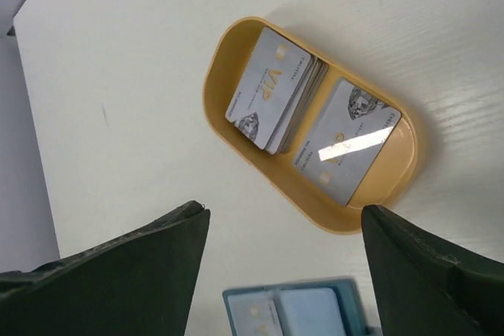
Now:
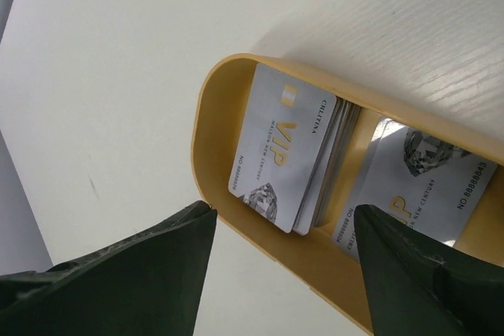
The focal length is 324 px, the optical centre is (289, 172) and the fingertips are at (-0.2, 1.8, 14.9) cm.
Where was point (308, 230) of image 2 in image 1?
[276, 150]
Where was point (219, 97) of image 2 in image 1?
[232, 47]
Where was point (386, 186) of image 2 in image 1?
[334, 125]
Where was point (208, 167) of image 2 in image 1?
[214, 97]
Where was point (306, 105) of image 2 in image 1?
[291, 60]
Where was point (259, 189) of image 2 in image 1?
[247, 116]
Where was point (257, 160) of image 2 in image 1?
[250, 95]
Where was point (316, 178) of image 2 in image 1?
[288, 113]
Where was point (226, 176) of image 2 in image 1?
[225, 106]
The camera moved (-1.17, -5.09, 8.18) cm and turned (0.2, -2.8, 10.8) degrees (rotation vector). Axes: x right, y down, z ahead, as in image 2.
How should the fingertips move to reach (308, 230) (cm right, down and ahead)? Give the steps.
Match in image 1: (276, 150)
Lens distortion: small
With the camera's turn undone = (276, 150) rotated by (-0.2, 2.8, -10.8) degrees = (288, 152)
Shift in y = 152 - 230 = -78 px
Pixels from centre = 152 - 172 = -20 px
Depth = (focal length * move down - pixels from centre * move ahead) / shift = (324 * (-5.09) - (-20) * 8.18) / (-78) = (-1649.16 - (-163.6)) / (-78) = -1485.56 / (-78) = 19.0 cm
Right of the camera = (x - centre x) * depth / focal length = (308 - 289) * 19.0 / 324 = 1.1 cm
Down from the camera = (y - centre y) * depth / focal length = (230 - 172) * 19.0 / 324 = 3.4 cm
From the fingertips = (right, down, depth) - fingertips = (1.1, 3.4, 19.0) - (-0.2, 1.8, 14.9) = (1.3, 1.6, 4.1) cm
Between the fingers? no
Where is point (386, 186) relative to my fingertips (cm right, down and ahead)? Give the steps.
Match in image 1: (334, 125)
Lens distortion: small
With the camera's turn undone = (334, 125) rotated by (-0.2, 2.8, -10.8) degrees = (341, 117)
Shift in y = 117 - 186 = -69 px
Pixels from centre = 117 - 172 = -55 px
Depth = (focal length * move down - pixels from centre * move ahead) / shift = (324 * (-5.09) - (-55) * 8.18) / (-69) = (-1649.16 - (-449.9)) / (-69) = -1199.26 / (-69) = 17.4 cm
Right of the camera = (x - centre x) * depth / focal length = (386 - 289) * 17.4 / 324 = 5.2 cm
Down from the camera = (y - centre y) * depth / focal length = (186 - 172) * 17.4 / 324 = 0.8 cm
From the fingertips = (right, down, depth) - fingertips = (5.2, 0.8, 17.4) - (-0.2, 1.8, 14.9) = (5.4, -1.0, 2.5) cm
Between the fingers? no
